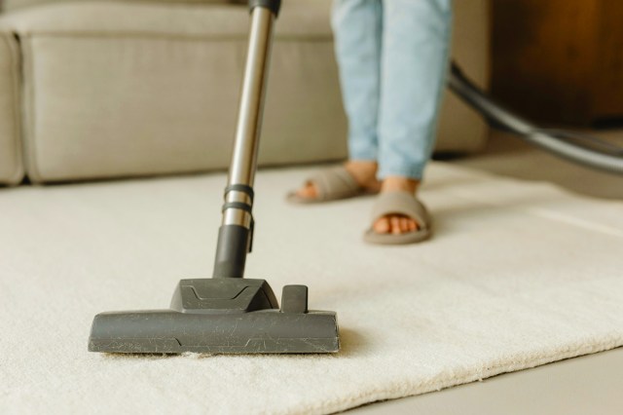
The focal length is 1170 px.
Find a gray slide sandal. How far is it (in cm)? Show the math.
Location: (331, 187)
Edges: (287, 195), (374, 192)
Size in the image = sqrt((374 - 287)**2 + (195 - 192)**2) = 87 px
Real size ~ 16.4 cm
Depth = focal length * real size / size in the image = 1170 * 16.4 / 87 = 220.6 cm
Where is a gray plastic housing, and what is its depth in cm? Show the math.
Location: (221, 321)
Edges: (91, 329), (336, 320)
Size in the image = sqrt((336 - 91)**2 + (329 - 320)**2) = 245 px
Real size ~ 30.7 cm
Depth = focal length * real size / size in the image = 1170 * 30.7 / 245 = 146.6 cm
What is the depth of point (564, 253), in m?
1.837
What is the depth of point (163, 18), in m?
2.429
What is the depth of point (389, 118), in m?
2.007
